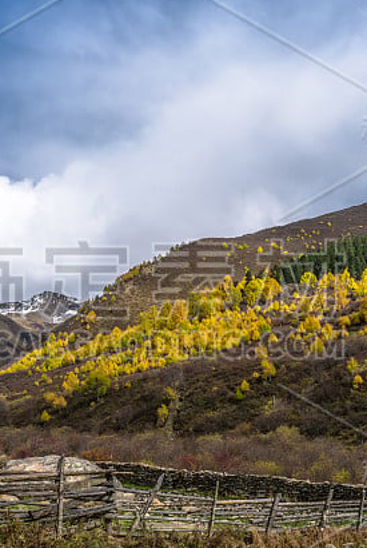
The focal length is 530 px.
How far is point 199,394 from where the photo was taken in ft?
155

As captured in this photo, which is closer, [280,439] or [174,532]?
[174,532]

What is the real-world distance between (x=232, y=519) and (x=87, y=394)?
152 ft

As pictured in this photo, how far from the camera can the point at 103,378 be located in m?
59.1

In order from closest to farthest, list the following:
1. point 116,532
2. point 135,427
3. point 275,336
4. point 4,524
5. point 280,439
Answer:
point 4,524, point 116,532, point 280,439, point 135,427, point 275,336

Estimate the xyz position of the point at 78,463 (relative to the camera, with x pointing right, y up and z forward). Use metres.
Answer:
(-5.06, -9.11, 24.27)

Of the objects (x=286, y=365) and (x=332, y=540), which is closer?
(x=332, y=540)

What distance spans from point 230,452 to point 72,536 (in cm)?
2206

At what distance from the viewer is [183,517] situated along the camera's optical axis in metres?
13.4

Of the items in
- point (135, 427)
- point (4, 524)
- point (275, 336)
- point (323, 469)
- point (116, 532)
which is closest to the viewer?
point (4, 524)

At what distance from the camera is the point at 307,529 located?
14.1 meters

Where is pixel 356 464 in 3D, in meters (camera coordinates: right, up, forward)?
(8.37, -9.40, 26.07)

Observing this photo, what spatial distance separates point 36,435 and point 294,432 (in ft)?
73.7

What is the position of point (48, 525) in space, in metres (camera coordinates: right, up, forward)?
(-2.81, -5.28, 10.46)

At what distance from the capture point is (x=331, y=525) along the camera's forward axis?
15.0 meters

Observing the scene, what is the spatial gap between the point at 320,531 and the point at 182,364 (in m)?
46.2

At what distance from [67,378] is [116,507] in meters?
57.1

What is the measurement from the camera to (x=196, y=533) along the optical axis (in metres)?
12.2

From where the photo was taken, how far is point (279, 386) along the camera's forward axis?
148ft

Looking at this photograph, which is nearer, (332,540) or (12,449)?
(332,540)

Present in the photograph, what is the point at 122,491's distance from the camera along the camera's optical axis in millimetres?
12252

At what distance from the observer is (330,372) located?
146 feet

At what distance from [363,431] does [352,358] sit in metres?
12.6
